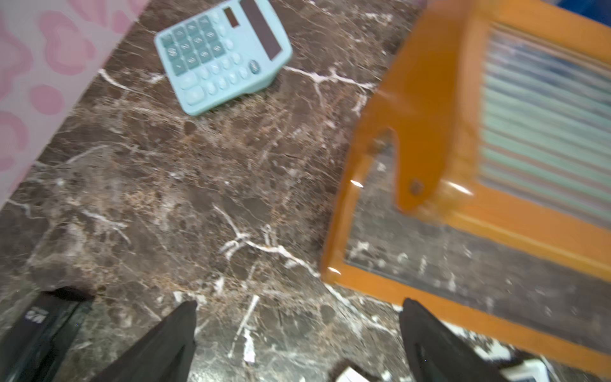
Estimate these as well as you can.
(1) what is distance of the spot at pixel (x=237, y=54) to the camera
Give it in m. Format: JSON
Solution: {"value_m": 0.259}
(2) How far back from the lens is the spot at pixel (x=261, y=221) in m? Format: JSON
Solution: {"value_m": 0.237}
(3) Less than 0.4 m between the lens and the spot at pixel (x=137, y=312)? Format: JSON
Solution: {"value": true}
(4) Is the spot at pixel (x=479, y=242) located more distant from the camera compared to the spot at pixel (x=67, y=364)? Format: JSON
Solution: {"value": true}
